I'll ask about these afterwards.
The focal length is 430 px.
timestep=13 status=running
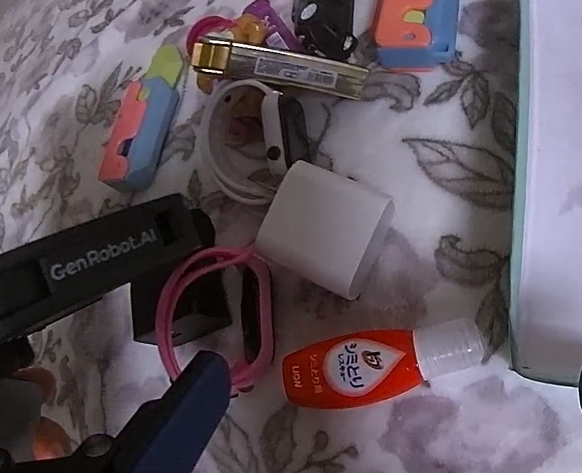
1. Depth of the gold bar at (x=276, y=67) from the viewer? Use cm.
18.0 centimetres.
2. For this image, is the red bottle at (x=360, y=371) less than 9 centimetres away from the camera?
No.
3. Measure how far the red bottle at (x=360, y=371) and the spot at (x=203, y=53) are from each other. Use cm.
14.5 centimetres.
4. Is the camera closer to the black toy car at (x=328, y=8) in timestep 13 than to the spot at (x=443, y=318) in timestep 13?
No.
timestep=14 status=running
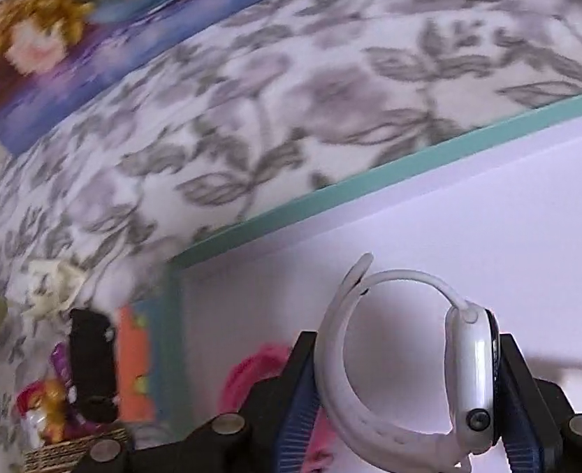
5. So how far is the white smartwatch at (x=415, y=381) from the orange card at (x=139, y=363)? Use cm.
14.8 centimetres.
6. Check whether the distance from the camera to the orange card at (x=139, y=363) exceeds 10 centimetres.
Yes.
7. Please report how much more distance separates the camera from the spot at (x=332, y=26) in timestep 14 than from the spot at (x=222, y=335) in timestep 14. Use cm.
7.3 centimetres.
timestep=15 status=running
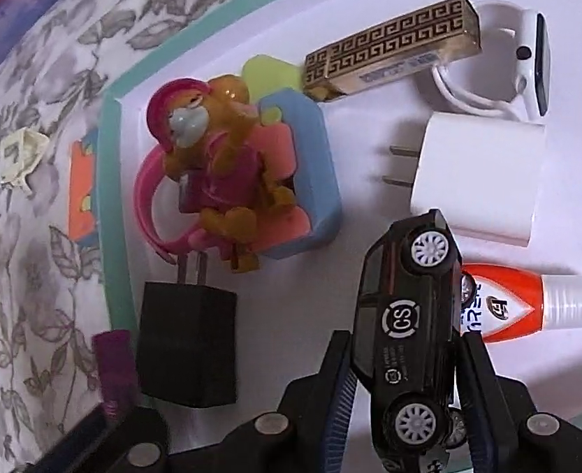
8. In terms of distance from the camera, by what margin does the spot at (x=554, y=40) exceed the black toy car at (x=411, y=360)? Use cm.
5.3 centimetres.
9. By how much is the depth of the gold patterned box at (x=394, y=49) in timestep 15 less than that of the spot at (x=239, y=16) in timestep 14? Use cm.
21.7 centimetres.
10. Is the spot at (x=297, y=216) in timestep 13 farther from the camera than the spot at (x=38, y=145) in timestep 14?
No.
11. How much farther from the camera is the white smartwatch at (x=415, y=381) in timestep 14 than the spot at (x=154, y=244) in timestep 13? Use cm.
3.8 centimetres.
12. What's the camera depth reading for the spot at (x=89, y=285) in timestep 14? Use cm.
29.9 centimetres.
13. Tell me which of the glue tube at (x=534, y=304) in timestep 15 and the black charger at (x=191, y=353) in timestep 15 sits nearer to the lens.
The glue tube.
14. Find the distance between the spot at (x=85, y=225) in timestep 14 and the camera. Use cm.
32.9 centimetres.
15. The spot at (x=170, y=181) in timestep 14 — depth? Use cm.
30.1 centimetres.
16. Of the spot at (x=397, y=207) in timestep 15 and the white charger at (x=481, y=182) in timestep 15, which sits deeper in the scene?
The spot at (x=397, y=207) in timestep 15.
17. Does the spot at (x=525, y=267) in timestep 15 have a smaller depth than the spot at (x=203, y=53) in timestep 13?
Yes.
